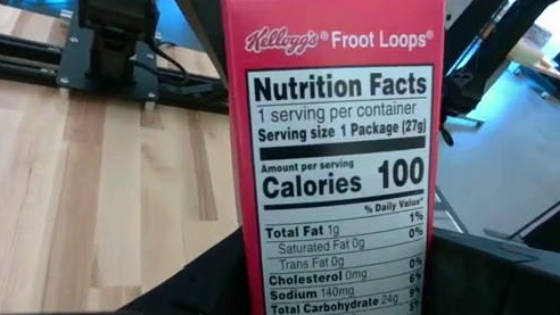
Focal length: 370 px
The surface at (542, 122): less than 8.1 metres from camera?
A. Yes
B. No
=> A. Yes
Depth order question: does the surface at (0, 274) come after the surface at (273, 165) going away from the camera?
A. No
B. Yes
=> B. Yes
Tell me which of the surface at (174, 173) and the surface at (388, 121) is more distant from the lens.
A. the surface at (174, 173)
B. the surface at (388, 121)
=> A. the surface at (174, 173)
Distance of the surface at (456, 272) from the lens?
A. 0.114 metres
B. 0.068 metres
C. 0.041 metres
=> B. 0.068 metres
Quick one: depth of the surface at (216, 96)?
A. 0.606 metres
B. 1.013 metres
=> A. 0.606 metres
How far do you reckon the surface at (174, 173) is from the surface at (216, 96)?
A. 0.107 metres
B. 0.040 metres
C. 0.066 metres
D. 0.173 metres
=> D. 0.173 metres
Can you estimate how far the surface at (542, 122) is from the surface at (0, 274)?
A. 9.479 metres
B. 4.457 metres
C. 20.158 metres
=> B. 4.457 metres
